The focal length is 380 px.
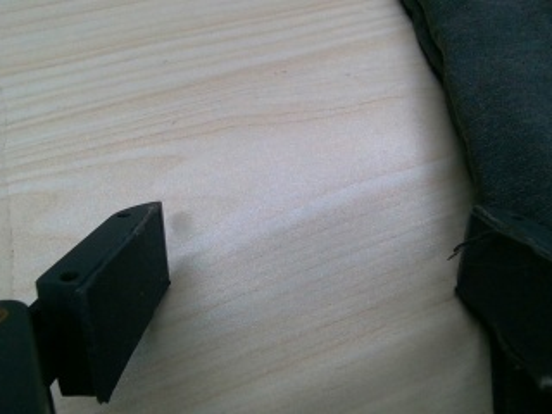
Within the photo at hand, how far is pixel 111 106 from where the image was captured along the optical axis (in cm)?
13.3

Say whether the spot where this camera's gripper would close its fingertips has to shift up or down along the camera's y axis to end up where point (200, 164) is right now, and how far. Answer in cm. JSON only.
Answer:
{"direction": "up", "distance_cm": 2.1}

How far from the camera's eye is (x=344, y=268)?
0.102 metres

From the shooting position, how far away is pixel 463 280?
95 mm

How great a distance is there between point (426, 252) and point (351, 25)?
0.101 meters

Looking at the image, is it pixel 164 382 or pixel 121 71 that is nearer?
pixel 164 382

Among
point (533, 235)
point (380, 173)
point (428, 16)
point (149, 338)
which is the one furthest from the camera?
point (428, 16)

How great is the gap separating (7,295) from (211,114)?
0.263 feet

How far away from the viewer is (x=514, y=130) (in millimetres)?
95

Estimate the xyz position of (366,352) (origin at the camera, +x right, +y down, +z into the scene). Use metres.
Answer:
(0.022, 0.036, 0.091)

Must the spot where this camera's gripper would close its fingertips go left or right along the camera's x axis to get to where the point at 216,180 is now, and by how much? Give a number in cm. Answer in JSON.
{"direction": "left", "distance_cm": 3.0}

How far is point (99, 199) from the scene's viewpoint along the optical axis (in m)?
0.115

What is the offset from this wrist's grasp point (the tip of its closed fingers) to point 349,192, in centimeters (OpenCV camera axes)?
(1.1, -1.2, 0.1)

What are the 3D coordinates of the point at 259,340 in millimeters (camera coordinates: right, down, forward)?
(-4, 33, 93)

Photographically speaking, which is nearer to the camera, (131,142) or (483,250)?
(483,250)

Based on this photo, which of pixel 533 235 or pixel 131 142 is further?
pixel 131 142

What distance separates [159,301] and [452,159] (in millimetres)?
98

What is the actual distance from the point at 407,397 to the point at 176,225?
0.247 feet

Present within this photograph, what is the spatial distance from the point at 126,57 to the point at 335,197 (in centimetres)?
9.9

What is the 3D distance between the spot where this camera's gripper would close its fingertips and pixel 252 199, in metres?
0.021

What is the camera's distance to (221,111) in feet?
0.429

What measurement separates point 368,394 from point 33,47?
0.171 metres

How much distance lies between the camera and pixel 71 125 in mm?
129

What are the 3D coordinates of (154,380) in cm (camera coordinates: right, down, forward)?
(-2.9, 4.2, 9.0)

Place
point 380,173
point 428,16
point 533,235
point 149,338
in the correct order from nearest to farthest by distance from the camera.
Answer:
point 533,235, point 149,338, point 380,173, point 428,16

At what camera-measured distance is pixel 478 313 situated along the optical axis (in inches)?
3.76

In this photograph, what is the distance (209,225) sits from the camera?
0.109 m
